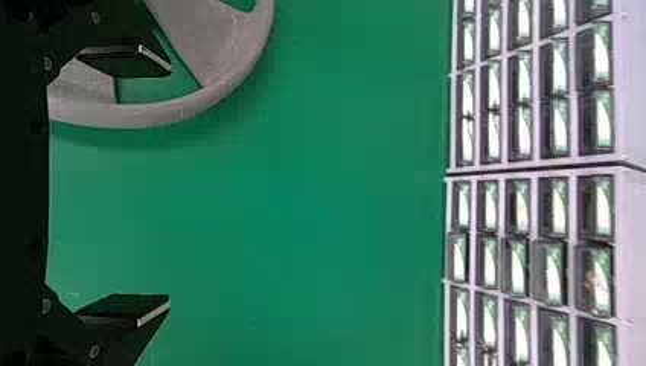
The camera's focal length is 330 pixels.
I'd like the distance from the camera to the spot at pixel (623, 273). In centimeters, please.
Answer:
34.1
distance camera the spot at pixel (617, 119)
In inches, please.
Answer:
14.1
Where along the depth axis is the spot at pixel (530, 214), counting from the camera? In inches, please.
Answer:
16.4
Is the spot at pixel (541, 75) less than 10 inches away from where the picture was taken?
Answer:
nope
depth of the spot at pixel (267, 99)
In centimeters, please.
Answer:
40.3
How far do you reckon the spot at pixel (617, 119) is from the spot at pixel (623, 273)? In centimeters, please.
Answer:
16.6
